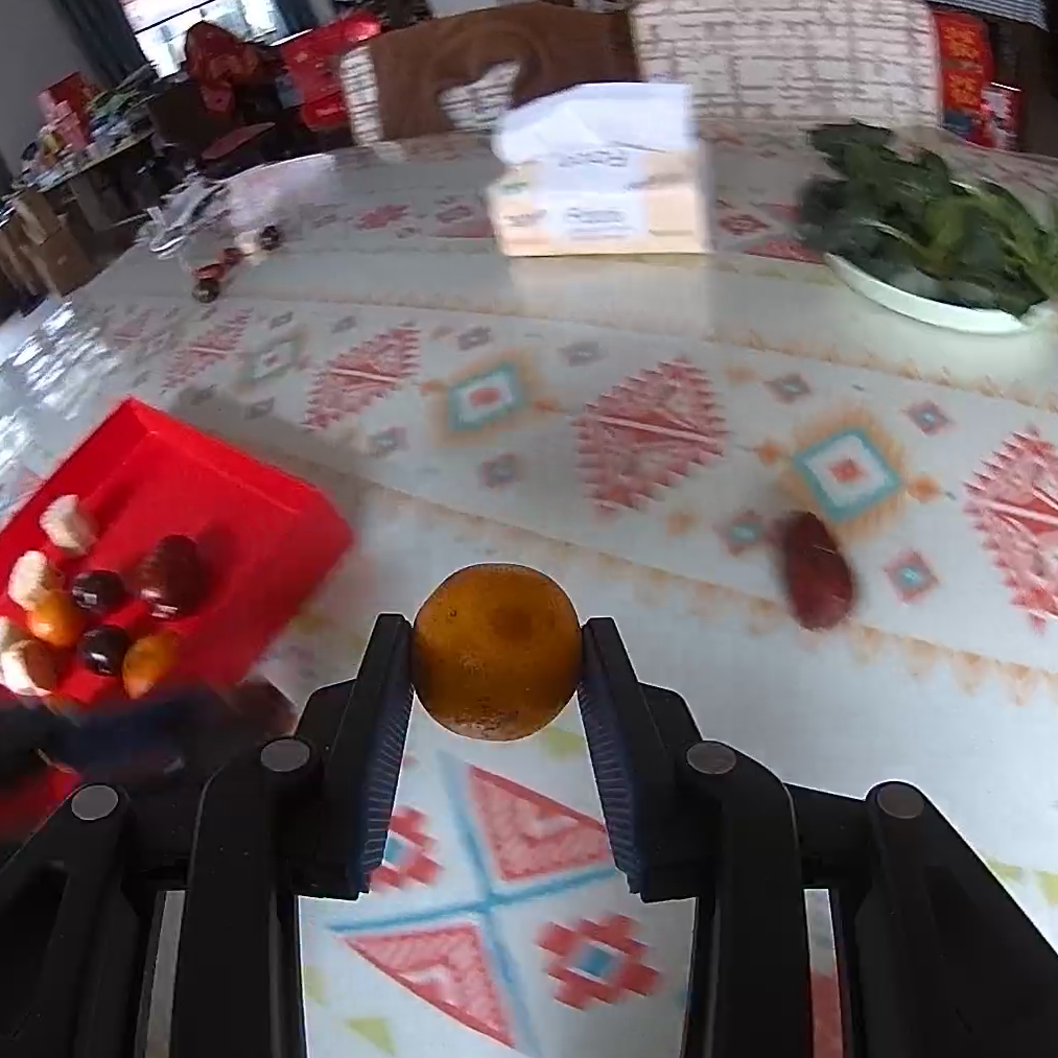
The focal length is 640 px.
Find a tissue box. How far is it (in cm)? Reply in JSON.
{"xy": [652, 215], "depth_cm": 36.6}
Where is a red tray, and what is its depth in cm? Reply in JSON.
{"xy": [146, 474], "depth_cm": 38.0}
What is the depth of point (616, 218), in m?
0.375
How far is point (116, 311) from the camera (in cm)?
65.0
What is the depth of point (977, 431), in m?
0.230
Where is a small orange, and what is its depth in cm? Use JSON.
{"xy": [495, 643], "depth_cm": 10.6}
